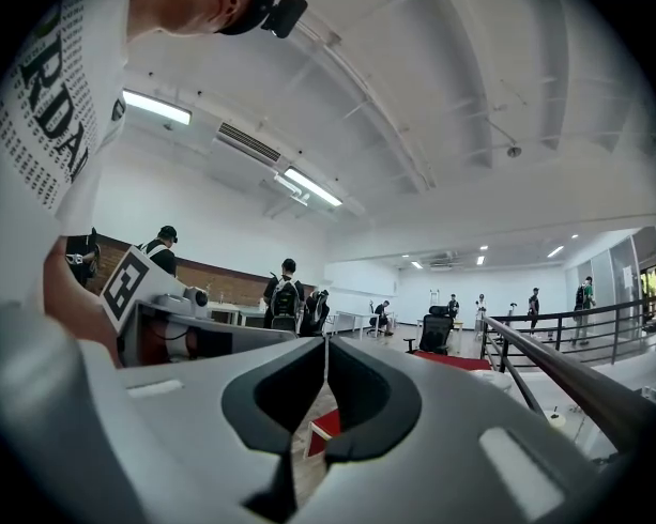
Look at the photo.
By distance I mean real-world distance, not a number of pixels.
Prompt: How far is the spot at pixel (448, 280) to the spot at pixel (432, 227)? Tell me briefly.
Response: It comes to 356 cm.

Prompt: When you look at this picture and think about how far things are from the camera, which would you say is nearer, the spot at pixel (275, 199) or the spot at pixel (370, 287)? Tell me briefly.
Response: The spot at pixel (275, 199) is closer to the camera.

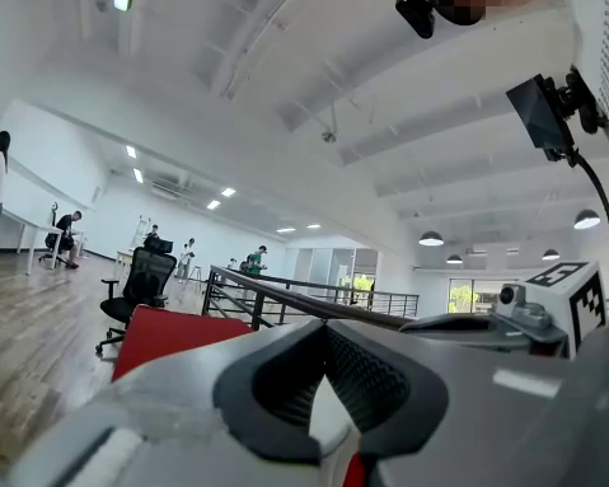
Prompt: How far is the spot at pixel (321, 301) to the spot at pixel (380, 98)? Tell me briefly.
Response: It comes to 270 cm.

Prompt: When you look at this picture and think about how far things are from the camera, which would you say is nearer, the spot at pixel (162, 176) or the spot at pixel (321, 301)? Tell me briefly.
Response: The spot at pixel (321, 301) is closer to the camera.

